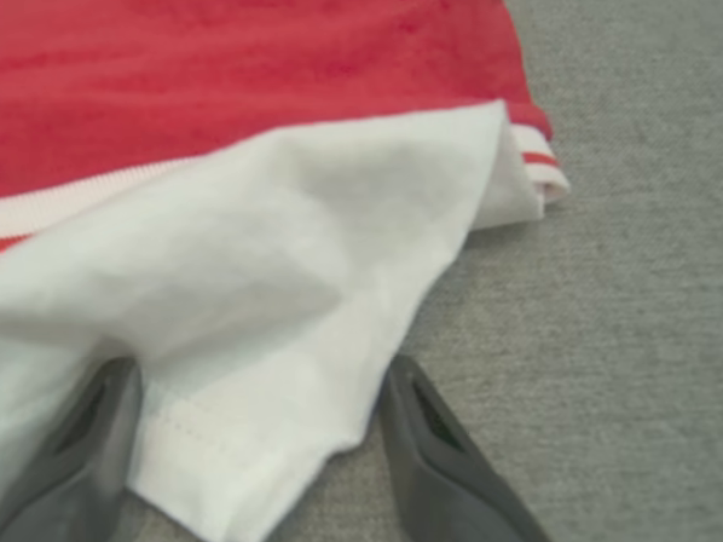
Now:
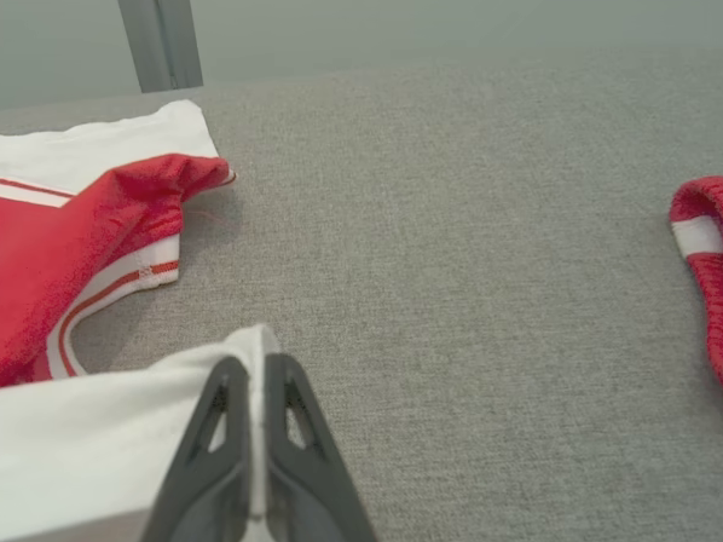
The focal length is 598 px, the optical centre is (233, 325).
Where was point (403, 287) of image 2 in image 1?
[588, 44]
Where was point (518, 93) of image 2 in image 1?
out of view
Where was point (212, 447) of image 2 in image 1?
on the gripper
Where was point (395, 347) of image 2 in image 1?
[601, 115]
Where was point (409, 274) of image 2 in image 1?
[591, 28]
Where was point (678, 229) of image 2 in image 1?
out of view
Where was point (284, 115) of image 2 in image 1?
out of view
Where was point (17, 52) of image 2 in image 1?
out of view
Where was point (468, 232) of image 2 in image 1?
out of view
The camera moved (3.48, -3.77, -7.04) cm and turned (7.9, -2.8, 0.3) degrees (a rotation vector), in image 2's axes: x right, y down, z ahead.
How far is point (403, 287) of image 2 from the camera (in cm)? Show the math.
Match in image 1: (588, 44)
Lens distortion: small
Corrected for the turn = (588, 44) rotated by (-7.9, 2.8, -0.3) degrees = (607, 131)
Shift in x = 607 - 403 = 204 px
Pixels from centre = 607 - 233 = 374 px
Depth = (focal length * move right - pixels from centre * move ahead) / shift = (598 * 3.48 - 374 * (-7.04)) / 204 = (2081.04 - (-2632.96)) / 204 = 4714 / 204 = 23.1 cm
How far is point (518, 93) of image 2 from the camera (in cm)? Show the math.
Match in image 1: out of view, so can't triangulate
Depth: about 33.4 cm
